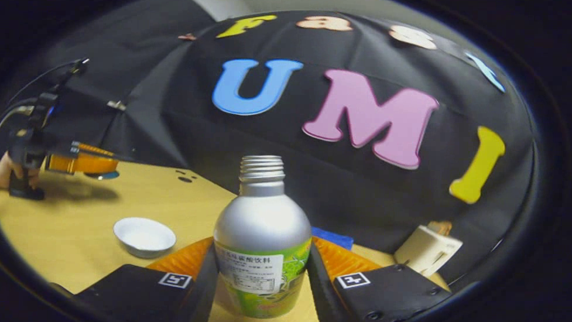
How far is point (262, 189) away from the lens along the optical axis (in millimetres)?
106

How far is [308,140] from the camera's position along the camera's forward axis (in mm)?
563

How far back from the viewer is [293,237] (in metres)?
0.098

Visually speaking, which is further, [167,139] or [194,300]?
[167,139]

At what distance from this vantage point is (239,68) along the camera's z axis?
22.97 inches

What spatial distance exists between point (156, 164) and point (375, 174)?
76.8 centimetres

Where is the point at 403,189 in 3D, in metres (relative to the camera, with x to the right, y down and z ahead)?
(0.348, 0.087, 0.461)

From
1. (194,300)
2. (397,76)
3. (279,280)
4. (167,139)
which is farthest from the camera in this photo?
(167,139)

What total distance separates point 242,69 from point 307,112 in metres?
0.298

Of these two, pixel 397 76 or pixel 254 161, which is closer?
pixel 254 161

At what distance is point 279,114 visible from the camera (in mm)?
580

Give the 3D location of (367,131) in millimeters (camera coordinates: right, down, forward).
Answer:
(241, -99, 499)

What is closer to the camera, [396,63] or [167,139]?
[396,63]

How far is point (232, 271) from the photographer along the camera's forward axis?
0.315 ft

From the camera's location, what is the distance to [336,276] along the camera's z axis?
8.0 cm

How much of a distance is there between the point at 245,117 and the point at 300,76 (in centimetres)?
24.4

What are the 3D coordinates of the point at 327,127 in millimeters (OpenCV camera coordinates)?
(126, -115, 541)

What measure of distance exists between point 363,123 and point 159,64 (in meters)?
0.746

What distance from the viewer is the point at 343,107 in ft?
1.712

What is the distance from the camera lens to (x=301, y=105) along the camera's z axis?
1.843 feet

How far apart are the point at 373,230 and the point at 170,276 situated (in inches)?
22.74

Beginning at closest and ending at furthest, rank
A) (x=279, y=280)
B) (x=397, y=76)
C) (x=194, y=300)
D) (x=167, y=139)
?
(x=194, y=300) → (x=279, y=280) → (x=397, y=76) → (x=167, y=139)

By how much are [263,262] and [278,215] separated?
34 millimetres
